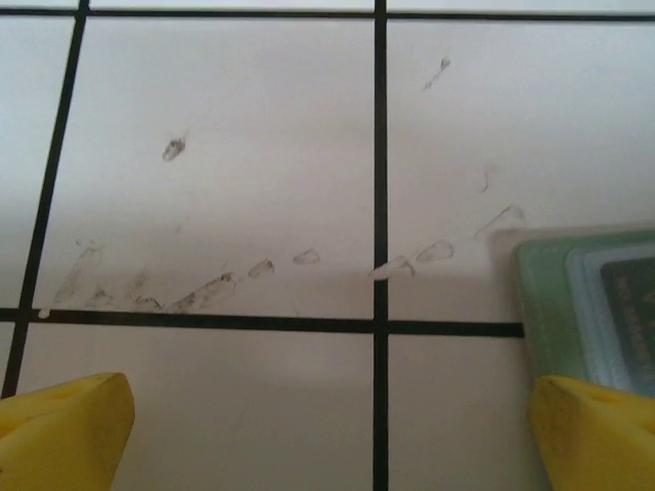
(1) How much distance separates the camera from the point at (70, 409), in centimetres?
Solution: The point at (70, 409) sits about 7.4 centimetres away.
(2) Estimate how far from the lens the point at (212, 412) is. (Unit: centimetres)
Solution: It's roughly 10.5 centimetres from the lens.
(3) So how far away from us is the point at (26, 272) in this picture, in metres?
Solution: Close to 0.115 metres.
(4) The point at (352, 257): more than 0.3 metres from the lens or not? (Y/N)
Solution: N
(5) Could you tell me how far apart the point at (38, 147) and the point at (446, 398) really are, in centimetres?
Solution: Best guess: 14.0 centimetres.
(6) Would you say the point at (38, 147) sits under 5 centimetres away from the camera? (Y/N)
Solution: N
